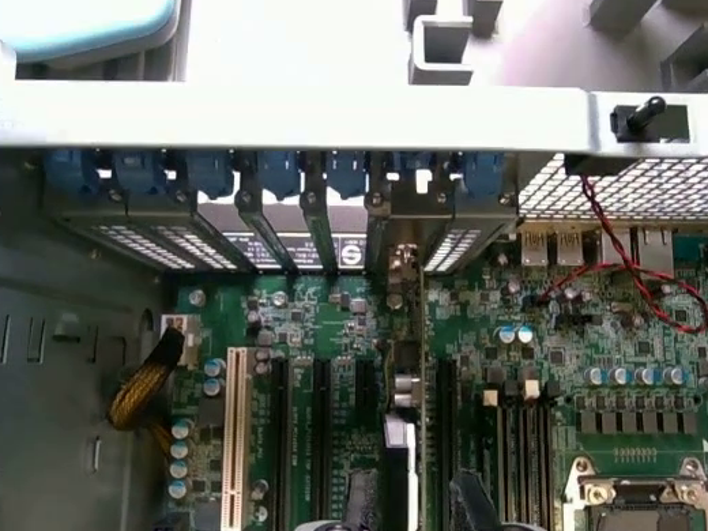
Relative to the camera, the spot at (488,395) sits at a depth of 25 cm.
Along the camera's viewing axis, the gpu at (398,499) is 20 cm out.
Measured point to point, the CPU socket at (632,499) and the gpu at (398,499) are 14 cm apart.
